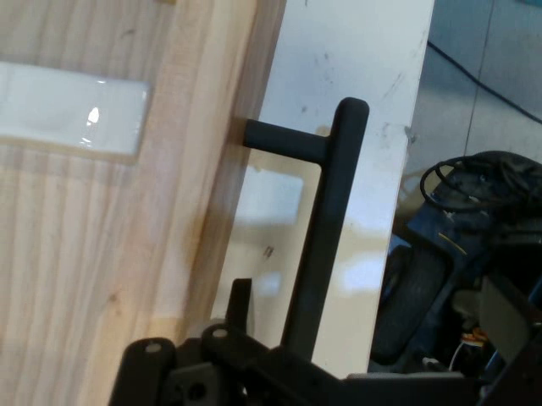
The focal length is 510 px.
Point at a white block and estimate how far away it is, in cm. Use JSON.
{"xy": [72, 111], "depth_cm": 27.5}
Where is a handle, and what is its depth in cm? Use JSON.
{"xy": [326, 229], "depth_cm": 22.6}
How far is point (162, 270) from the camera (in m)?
0.192
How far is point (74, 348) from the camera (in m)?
0.288
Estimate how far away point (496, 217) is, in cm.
70.8
